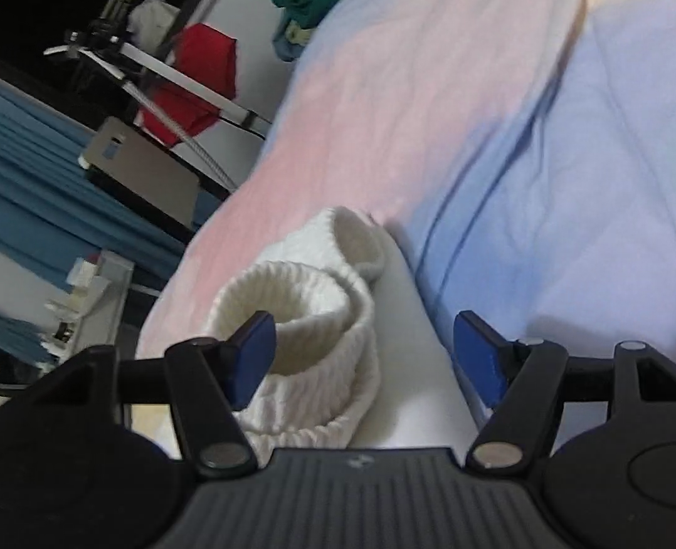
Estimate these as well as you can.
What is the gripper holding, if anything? The gripper is not holding anything; its jaws are open.
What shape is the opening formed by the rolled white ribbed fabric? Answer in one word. Oval
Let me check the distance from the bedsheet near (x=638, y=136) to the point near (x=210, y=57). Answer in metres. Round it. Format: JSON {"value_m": 1.4}
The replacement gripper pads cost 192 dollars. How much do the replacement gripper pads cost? The replacement gripper pads cost 192 dollars.
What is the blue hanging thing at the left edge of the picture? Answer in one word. Curtain
